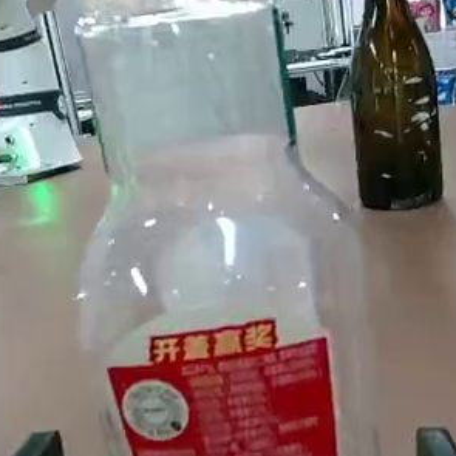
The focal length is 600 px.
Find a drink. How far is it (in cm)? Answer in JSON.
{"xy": [223, 334], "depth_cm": 10.8}
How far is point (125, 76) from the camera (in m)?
0.105
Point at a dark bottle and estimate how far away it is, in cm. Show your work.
Pixel: (394, 102)
Edge pixels: (354, 52), (425, 47)
Size in the image = sqrt((425 - 354)**2 + (52 - 47)**2) = 71 px
Real size ~ 6.8 cm
Depth = focal length * real size / size in the image = 600 * 6.8 / 71 = 57.5 cm
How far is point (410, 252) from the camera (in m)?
0.475
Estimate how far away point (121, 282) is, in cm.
11.0
